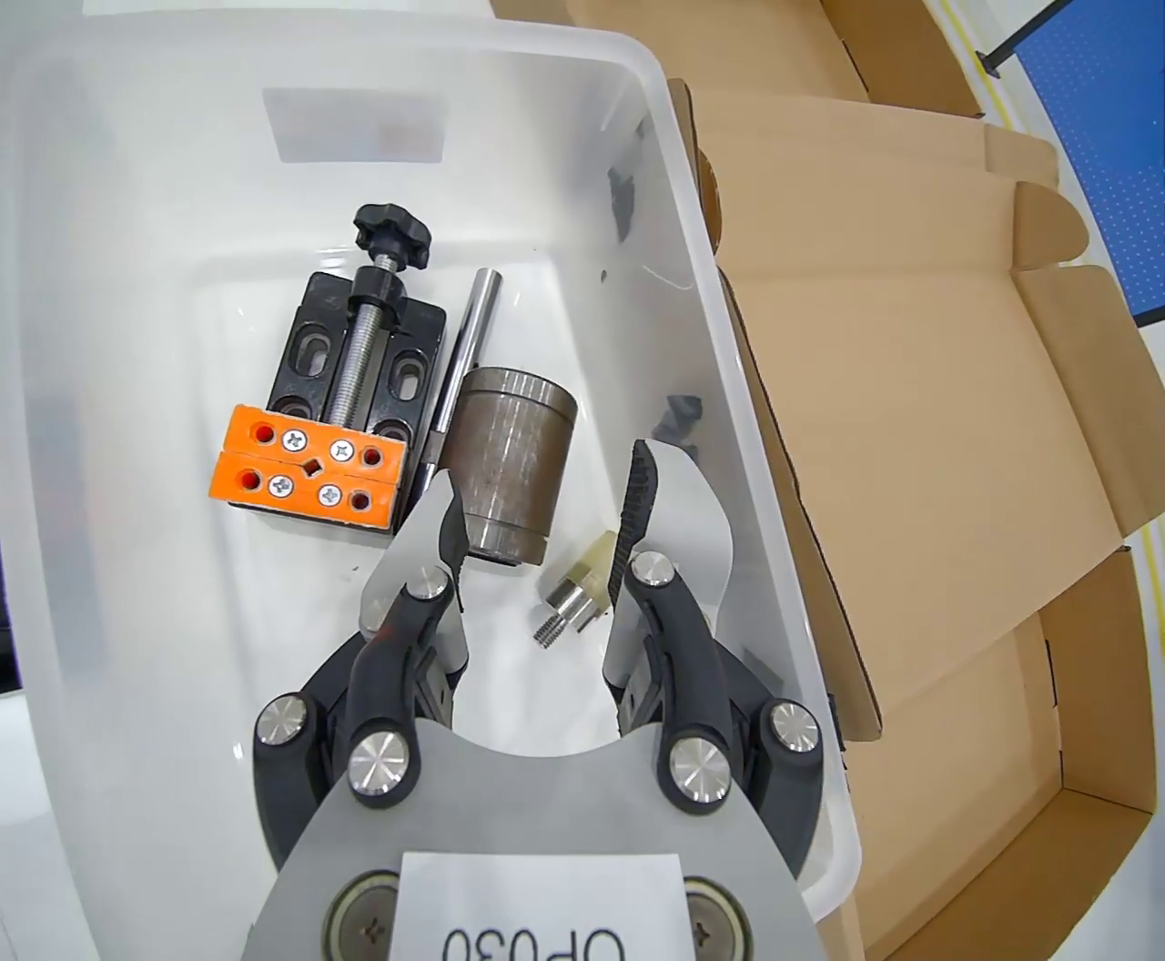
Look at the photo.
Measured from the camera's view, what's the offset of the steel cylinder at x=511, y=457 from the small threaded fitting at x=574, y=601 in left/right, up/down and forward/back? I need it in cm.
Answer:
Left: 2.5 cm, up: 6.2 cm, back: 2.6 cm.
Given a 2 cm finger opening, is the steel cylinder at x=511, y=457 too wide? Return a boolean.
Answer:
True
